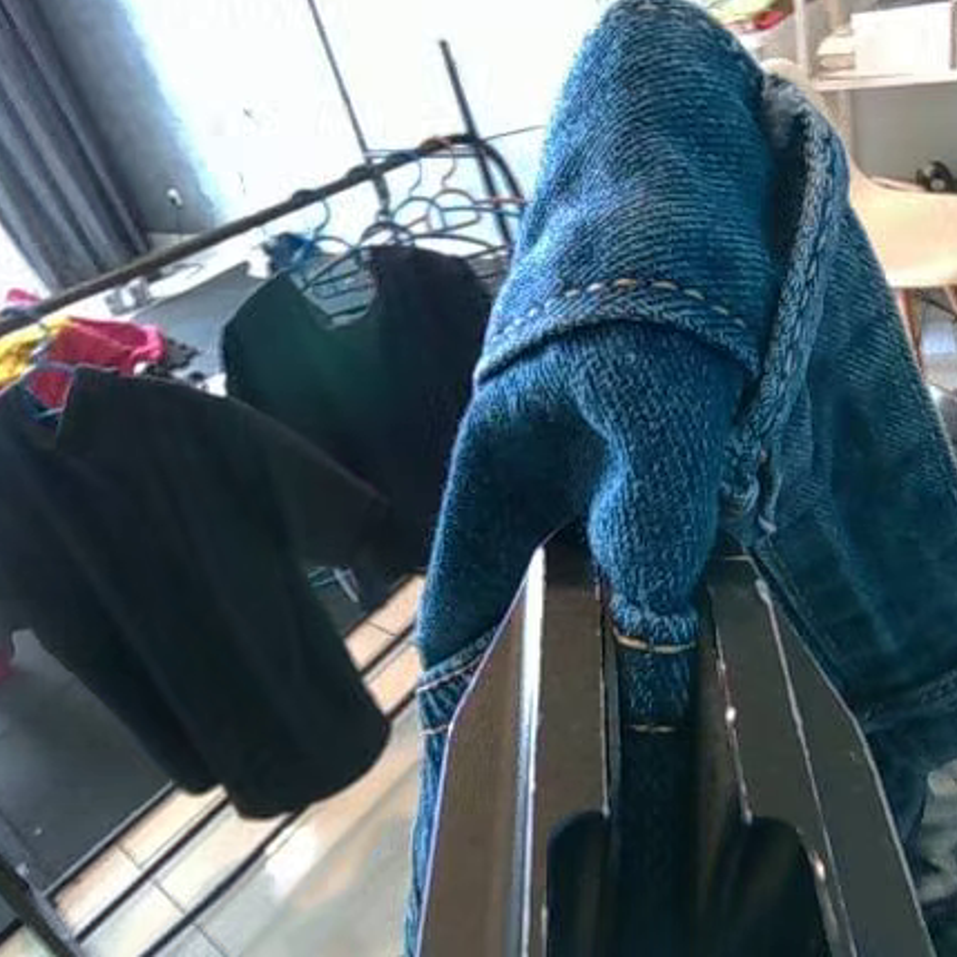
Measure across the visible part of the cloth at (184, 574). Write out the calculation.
Real size ~ 32.6 cm
Edge pixels: (94, 693), (291, 434)
Size in the image = sqrt((291 - 94)**2 + (693 - 434)**2) = 325 px
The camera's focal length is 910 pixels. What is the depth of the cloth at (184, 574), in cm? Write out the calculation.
Distance = focal length * real size / size in the image = 910 * 32.6 / 325 = 91.3 cm
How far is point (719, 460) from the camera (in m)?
0.09
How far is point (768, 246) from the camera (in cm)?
10.2
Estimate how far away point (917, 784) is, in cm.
15.0
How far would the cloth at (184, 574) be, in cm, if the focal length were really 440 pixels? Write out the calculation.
Distance = focal length * real size / size in the image = 440 * 32.6 / 325 = 44.1 cm
